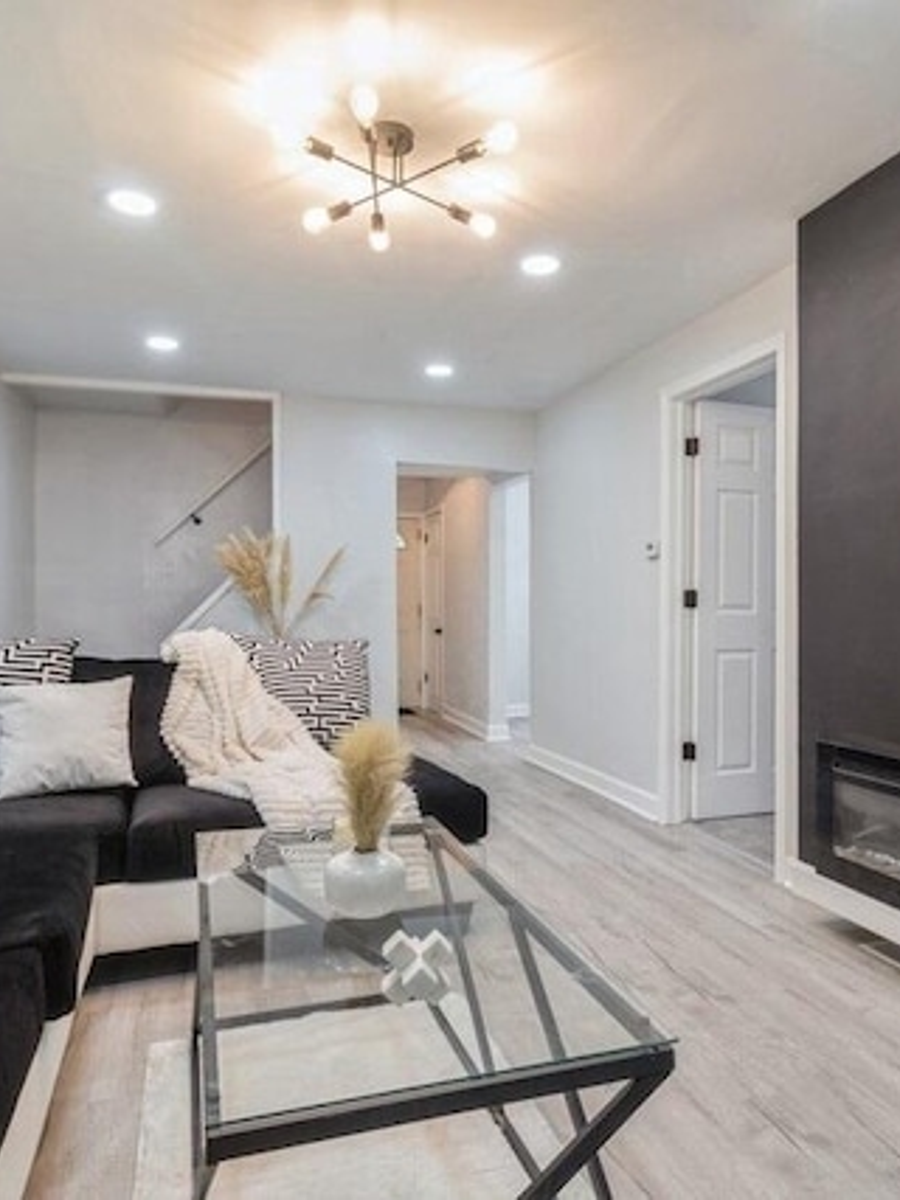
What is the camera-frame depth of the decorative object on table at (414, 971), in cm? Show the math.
Opposite edges: (382, 959), (455, 959)
Actual span across the line of sight ≈ 14.6 cm
Span in the image = 455 - 382 = 73 px
Focal length ≈ 820 px
Depth = focal length * actual span / span in the image = 820 * 14.6 / 73 = 164.0 cm
